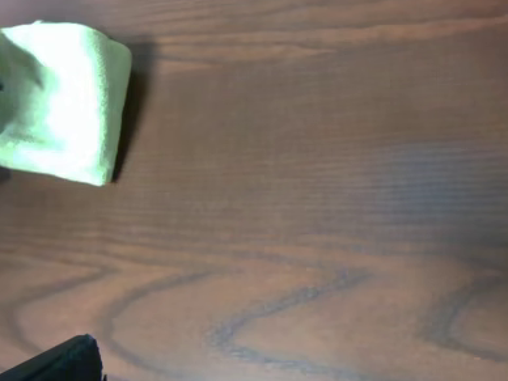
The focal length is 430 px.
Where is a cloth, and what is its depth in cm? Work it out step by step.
Pixel: (42, 126)
Opposite edges: (25, 170), (53, 23)
Size in pixels = √((53 − 25)² + (170 − 23)²) = 150 px
Real size ≈ 11.9 cm
Distance = focal length × real size ÷ size in pixels = 430 × 11.9 ÷ 150 = 34.1 cm
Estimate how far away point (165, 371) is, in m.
0.29
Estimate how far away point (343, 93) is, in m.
0.32
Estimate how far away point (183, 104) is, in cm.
36.3
